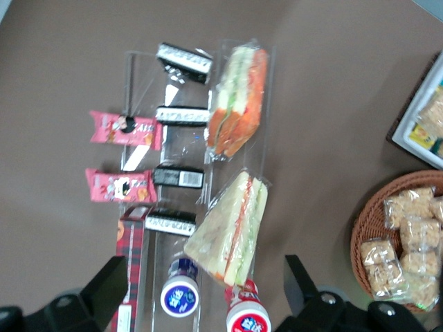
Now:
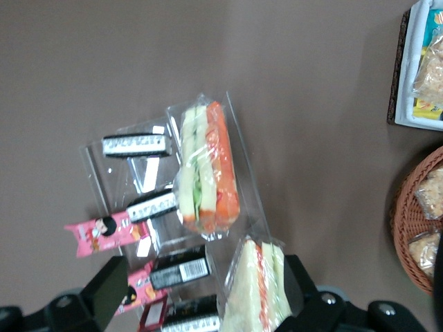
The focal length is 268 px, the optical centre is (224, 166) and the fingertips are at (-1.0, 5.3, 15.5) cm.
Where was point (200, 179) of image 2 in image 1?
[237, 92]
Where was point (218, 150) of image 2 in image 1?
[255, 80]
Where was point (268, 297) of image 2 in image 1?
[246, 212]
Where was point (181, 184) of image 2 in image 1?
[220, 89]
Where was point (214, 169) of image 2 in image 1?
[249, 91]
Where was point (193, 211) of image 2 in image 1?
[226, 109]
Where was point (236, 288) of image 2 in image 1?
[221, 202]
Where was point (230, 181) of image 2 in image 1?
[258, 104]
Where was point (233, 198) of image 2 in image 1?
[256, 115]
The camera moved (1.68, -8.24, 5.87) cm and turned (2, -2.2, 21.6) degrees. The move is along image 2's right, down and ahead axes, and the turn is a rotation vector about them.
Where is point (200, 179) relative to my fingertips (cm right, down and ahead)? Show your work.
Match in image 1: (237, 92)
Lens distortion: small
Corrected for the turn = (237, 92) rotated by (-2, 2.2, -21.6) degrees = (221, 100)
Shift in y = 100 - 179 = -79 px
Pixels from centre = 100 - 166 = -66 px
Depth = (focal length * move down - pixels from centre * move ahead) / shift = (268 * (-8.24) - (-66) * 5.87) / (-79) = (-2208.32 - (-387.42)) / (-79) = -1820.9 / (-79) = 23.0 cm
Right of the camera = (x - centre x) * depth / focal length = (200 - 224) * 23.0 / 268 = -2.1 cm
Down from the camera = (y - centre y) * depth / focal length = (179 - 166) * 23.0 / 268 = 1.1 cm
From the fingertips = (right, down, depth) - fingertips = (-2.1, 1.1, 23.0) - (-1.0, 5.3, 15.5) = (-1.1, -4.2, 7.5) cm
Would closing now pinch that exact spot? no
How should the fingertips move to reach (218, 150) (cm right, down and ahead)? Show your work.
Match in image 1: (255, 80)
Lens distortion: small
Corrected for the turn = (255, 80) rotated by (-2, 2.2, -21.6) degrees = (233, 83)
Shift in y = 83 - 150 = -67 px
Pixels from centre = 83 - 166 = -83 px
Depth = (focal length * move down - pixels from centre * move ahead) / shift = (268 * (-8.24) - (-83) * 5.87) / (-67) = (-2208.32 - (-487.21)) / (-67) = -1721.11 / (-67) = 25.7 cm
Right of the camera = (x - centre x) * depth / focal length = (218 - 224) * 25.7 / 268 = -0.6 cm
Down from the camera = (y - centre y) * depth / focal length = (150 - 166) * 25.7 / 268 = -1.5 cm
From the fingertips = (right, down, depth) - fingertips = (-0.6, -1.5, 25.7) - (-1.0, 5.3, 15.5) = (0.4, -6.8, 10.2) cm
Would closing now pinch that exact spot? no
